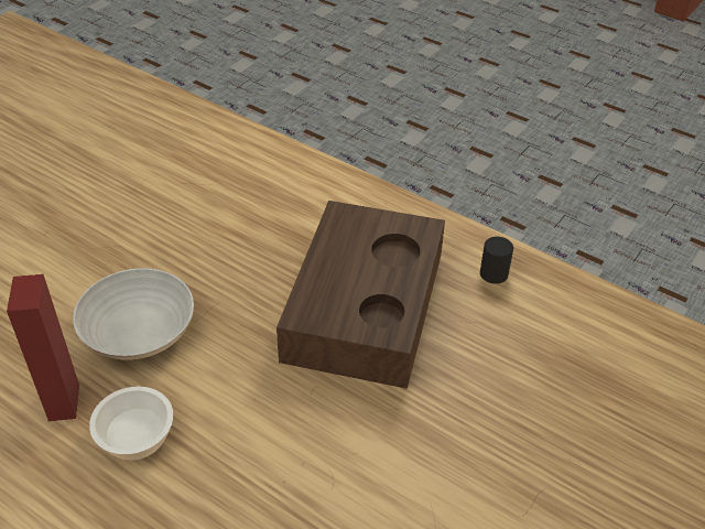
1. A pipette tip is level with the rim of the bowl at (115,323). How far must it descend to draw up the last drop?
approx. 2.8 centimeters
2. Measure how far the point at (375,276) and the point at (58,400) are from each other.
approx. 32.3 centimeters
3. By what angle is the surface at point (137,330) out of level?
approx. 0°
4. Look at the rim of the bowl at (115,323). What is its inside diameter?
approx. 11.5 centimeters
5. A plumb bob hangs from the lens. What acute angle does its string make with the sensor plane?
approx. 44°
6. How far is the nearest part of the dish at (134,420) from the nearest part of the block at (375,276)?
approx. 11.6 centimeters
